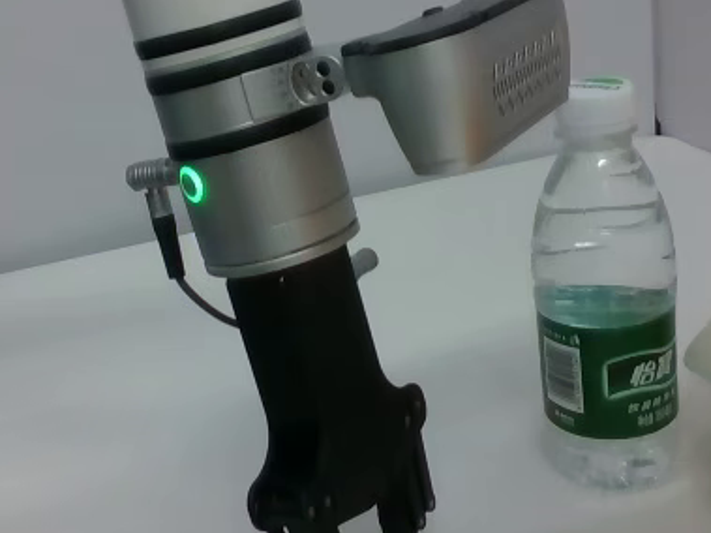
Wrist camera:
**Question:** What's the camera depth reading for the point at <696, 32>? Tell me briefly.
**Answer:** 900 millimetres from the camera.

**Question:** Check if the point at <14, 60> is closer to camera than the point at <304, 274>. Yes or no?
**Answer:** no

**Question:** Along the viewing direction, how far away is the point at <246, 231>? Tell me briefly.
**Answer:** Its depth is about 375 millimetres.

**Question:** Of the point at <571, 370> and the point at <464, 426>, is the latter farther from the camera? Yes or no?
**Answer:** yes

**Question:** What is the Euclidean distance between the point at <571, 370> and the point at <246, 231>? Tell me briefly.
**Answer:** Somewhere around 182 millimetres.

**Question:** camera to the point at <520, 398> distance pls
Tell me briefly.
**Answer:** 598 millimetres, roughly.

